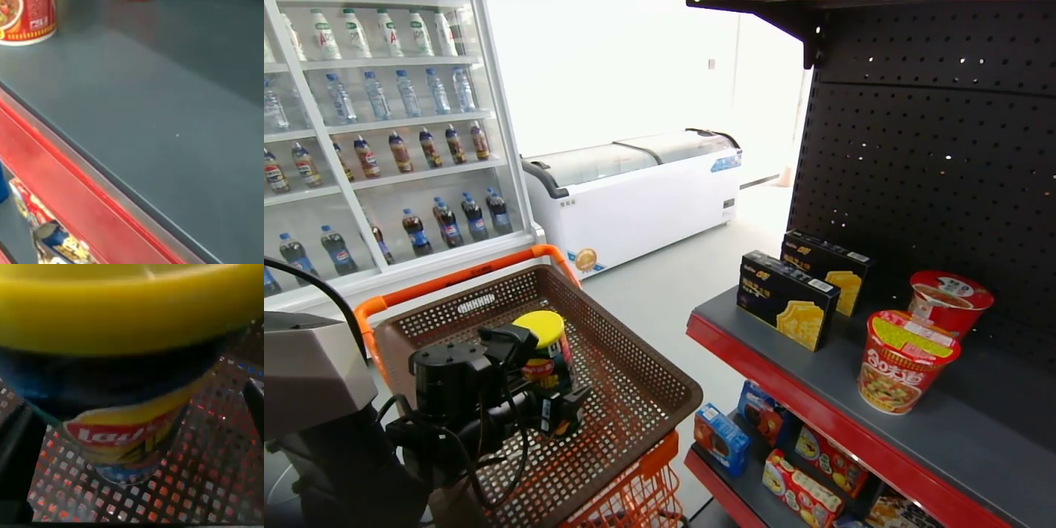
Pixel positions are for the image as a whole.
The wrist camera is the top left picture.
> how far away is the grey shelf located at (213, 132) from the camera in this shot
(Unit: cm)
around 27.9 centimetres
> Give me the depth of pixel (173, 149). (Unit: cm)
around 26.6 centimetres
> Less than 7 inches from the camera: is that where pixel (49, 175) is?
nope
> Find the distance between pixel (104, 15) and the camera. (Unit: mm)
around 407 millimetres
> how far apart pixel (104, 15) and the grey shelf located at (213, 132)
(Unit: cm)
around 19.6 centimetres
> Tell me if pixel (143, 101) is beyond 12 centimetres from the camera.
yep
